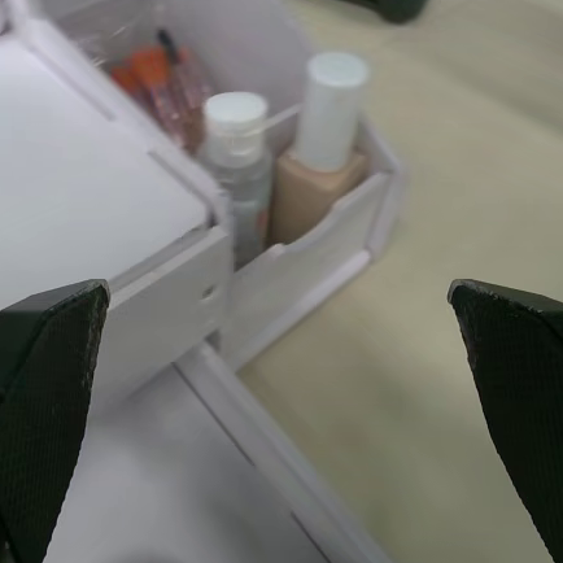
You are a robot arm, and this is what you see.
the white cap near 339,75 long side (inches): 2
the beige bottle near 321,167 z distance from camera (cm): 23
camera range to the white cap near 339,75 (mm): 203
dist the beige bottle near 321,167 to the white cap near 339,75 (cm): 4
